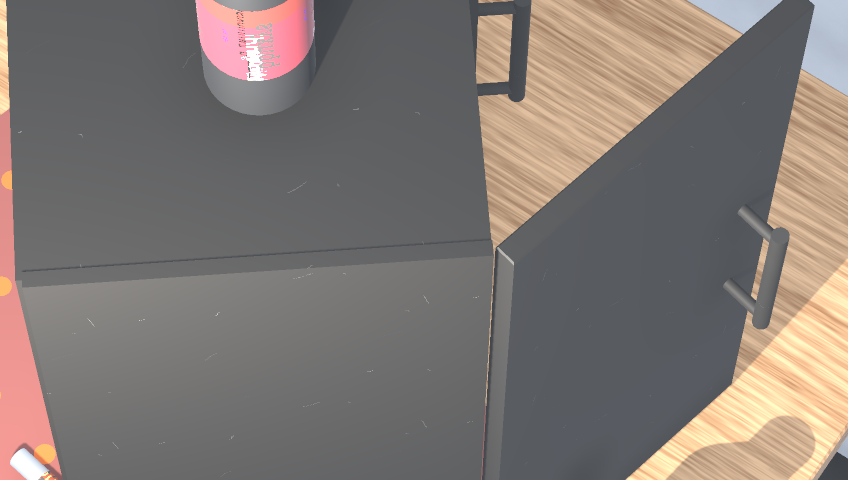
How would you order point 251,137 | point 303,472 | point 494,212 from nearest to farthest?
1. point 251,137
2. point 303,472
3. point 494,212

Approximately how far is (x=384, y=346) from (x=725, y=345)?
0.420 m

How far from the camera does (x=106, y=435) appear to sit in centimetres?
204.2

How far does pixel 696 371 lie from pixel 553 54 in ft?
1.012

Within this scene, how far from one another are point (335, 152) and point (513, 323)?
0.140 metres

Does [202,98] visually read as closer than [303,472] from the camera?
Yes

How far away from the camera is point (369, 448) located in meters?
2.092

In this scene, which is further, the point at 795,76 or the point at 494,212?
the point at 494,212

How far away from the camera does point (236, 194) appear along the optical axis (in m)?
1.872

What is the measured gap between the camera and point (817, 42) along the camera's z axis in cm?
254.6

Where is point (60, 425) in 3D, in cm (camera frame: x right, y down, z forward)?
(-20.5, 10.5, 202.3)

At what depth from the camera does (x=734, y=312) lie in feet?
7.452

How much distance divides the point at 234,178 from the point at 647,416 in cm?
50.7

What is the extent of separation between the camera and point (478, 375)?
2004 mm

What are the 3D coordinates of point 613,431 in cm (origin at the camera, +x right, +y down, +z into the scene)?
(11.9, 12.1, 226.0)

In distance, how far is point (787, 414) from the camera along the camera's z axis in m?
2.401

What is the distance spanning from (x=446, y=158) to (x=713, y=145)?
0.563ft

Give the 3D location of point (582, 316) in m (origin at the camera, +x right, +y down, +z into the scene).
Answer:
(0.089, 0.043, 2.020)

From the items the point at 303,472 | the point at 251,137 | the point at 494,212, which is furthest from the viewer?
the point at 494,212

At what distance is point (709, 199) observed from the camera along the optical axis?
2.041m

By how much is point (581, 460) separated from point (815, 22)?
43.6cm

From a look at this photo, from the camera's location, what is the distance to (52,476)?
236.4 cm
